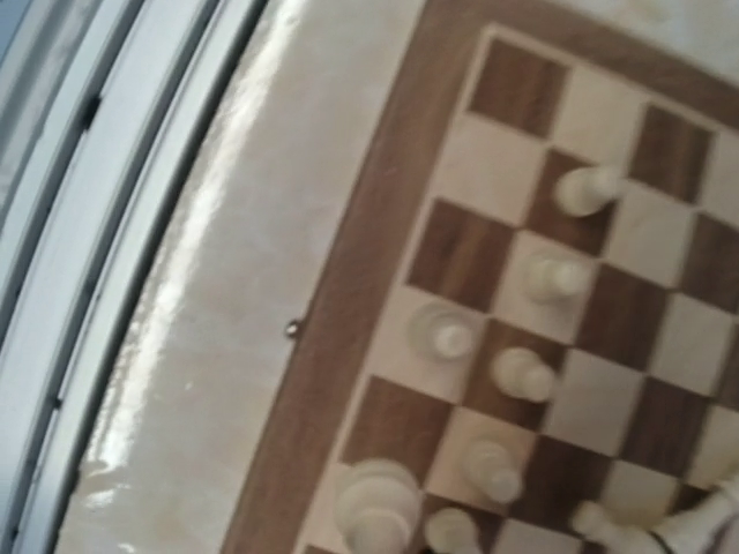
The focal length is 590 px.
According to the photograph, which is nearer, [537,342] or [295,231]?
[537,342]

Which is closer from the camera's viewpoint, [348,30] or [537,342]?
[537,342]

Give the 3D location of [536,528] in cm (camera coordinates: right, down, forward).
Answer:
(5.8, 8.5, 18.7)

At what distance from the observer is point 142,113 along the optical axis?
0.21 meters

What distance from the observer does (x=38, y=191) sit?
0.679 feet

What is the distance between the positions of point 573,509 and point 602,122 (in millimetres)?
133

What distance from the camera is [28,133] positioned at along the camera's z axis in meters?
0.21

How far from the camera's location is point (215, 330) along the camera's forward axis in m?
0.21

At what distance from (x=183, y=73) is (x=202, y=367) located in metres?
0.11

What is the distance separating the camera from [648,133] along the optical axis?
0.19 meters

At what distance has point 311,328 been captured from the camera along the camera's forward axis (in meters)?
0.19

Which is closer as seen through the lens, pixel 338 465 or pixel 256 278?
pixel 338 465

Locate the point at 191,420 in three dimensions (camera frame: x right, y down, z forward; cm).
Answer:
(-6.4, 5.3, 20.9)

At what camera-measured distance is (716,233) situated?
0.19 metres

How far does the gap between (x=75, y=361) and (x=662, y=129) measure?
0.23m

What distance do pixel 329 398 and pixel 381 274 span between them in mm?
43

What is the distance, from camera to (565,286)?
0.534ft

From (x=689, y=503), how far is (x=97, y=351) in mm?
224

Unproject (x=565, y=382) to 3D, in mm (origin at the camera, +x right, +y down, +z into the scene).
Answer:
(67, 35, 188)

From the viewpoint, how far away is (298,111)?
21.3cm

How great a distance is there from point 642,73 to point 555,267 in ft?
0.28
